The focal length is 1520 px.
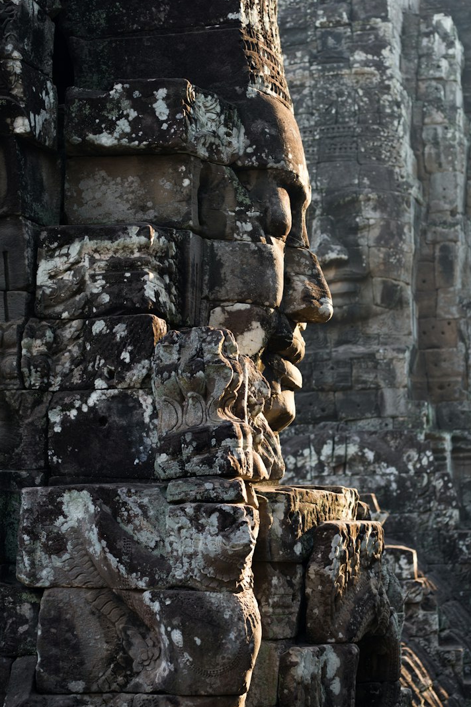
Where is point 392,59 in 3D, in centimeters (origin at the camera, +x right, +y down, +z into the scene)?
(174, -324, 1665)

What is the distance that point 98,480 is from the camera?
617 cm

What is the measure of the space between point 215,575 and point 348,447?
30.4ft

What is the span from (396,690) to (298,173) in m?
2.55

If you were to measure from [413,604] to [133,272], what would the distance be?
658 cm

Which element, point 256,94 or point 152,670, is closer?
point 152,670

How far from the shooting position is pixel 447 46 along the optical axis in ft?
57.3

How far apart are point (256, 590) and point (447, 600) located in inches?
314

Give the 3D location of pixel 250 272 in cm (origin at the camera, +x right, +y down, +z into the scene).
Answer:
(7, -37, 687)

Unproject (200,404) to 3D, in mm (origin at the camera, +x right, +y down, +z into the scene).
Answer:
(-134, 198, 5873)

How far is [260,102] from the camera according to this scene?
7.05 m

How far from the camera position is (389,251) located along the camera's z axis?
1616cm

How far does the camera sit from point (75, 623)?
5.84 m

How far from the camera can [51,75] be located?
680cm

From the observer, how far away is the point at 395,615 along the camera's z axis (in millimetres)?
7438

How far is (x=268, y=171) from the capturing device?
23.0ft

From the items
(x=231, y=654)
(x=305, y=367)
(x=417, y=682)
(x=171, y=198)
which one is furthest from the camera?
(x=305, y=367)

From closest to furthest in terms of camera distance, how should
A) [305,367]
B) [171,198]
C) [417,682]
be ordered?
[171,198]
[417,682]
[305,367]

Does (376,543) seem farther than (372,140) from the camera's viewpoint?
No

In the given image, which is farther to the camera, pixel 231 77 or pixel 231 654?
pixel 231 77

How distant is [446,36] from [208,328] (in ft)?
40.3

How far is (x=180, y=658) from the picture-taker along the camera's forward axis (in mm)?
5597

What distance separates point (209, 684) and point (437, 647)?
7.21 meters
